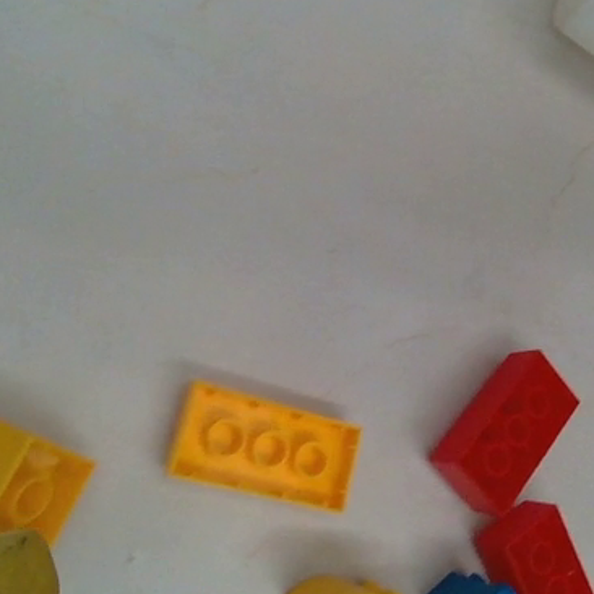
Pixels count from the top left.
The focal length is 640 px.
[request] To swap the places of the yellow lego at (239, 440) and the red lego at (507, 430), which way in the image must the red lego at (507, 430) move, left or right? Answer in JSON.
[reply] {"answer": "left"}
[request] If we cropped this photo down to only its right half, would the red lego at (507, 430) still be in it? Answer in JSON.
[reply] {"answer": "yes"}
